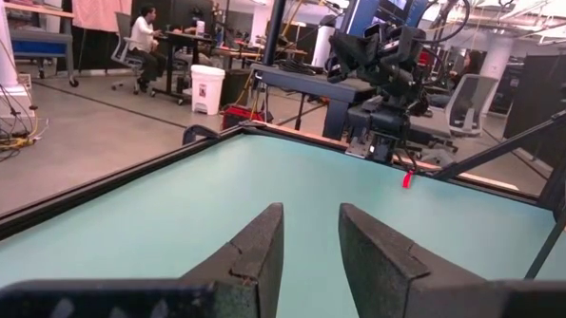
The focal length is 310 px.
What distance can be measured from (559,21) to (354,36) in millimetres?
4091

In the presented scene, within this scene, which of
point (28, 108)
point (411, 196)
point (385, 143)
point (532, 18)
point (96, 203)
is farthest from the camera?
point (532, 18)

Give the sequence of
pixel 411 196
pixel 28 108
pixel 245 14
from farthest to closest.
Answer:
pixel 245 14
pixel 28 108
pixel 411 196

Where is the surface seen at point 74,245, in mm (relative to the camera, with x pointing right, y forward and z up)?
(-232, 339, -96)

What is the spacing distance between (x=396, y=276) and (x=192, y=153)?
615 mm

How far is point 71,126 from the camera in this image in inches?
116.48

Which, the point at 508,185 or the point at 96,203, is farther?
the point at 508,185

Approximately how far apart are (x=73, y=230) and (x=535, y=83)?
167.42 inches

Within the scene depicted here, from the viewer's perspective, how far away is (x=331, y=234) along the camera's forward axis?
1.447ft

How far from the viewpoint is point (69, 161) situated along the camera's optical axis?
2.312 m

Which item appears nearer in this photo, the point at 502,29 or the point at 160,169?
the point at 160,169

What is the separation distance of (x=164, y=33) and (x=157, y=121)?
1.212 m

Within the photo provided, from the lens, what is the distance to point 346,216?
9.3cm

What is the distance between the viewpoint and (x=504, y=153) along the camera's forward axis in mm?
663

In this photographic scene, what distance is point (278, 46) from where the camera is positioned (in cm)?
130.0

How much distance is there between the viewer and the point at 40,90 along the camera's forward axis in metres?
3.927

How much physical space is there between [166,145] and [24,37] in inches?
85.40

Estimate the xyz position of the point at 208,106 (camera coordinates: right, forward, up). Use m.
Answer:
(-0.896, 3.740, 0.633)

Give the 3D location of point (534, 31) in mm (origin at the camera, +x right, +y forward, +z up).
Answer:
(2746, 3337, 1394)

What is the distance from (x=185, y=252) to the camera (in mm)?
357

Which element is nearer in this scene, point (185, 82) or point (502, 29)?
point (502, 29)

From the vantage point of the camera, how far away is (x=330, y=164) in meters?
0.710

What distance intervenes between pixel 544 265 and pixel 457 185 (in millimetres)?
282
